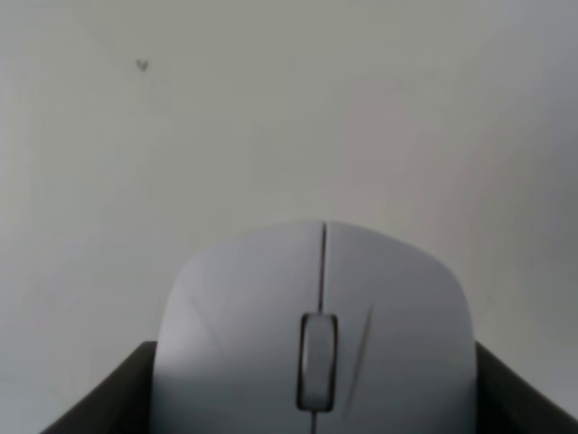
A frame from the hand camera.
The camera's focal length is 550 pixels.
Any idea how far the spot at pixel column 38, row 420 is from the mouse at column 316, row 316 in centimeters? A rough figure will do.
21 cm

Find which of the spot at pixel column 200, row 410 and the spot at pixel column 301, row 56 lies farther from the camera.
The spot at pixel column 301, row 56

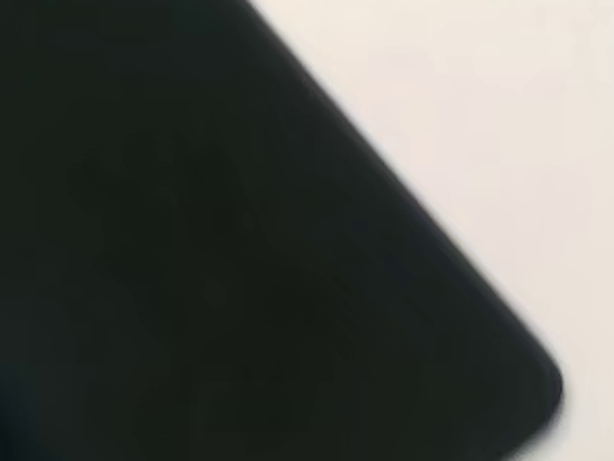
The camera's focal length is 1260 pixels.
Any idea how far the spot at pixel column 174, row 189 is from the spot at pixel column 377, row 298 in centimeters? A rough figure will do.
7 cm

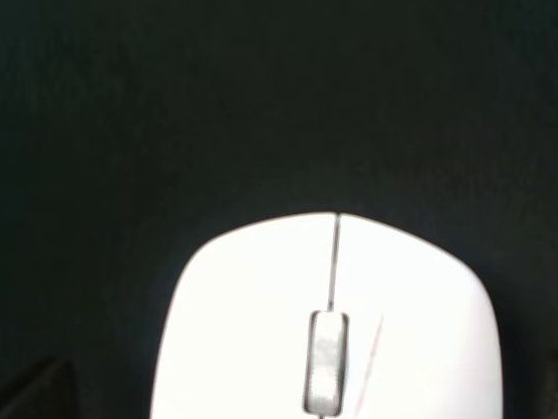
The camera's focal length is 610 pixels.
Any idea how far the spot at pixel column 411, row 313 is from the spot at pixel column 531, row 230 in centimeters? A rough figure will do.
4 cm

